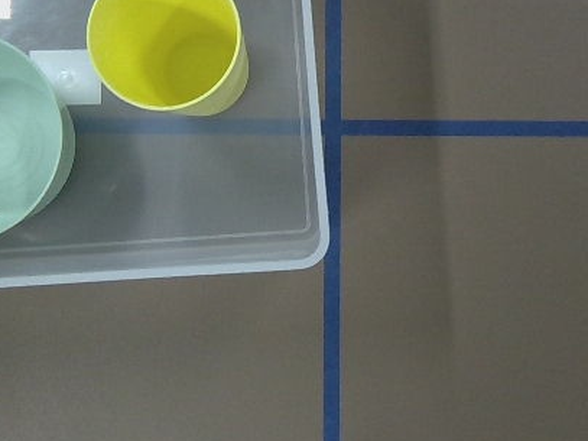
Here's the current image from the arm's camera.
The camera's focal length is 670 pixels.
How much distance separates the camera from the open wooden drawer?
I don't see any open wooden drawer in this image.
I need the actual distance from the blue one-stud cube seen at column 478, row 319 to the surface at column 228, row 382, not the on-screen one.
I can't spot any blue one-stud cube.
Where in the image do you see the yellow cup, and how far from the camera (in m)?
column 169, row 35, 0.399 m
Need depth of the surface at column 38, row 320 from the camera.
About 0.419 m.
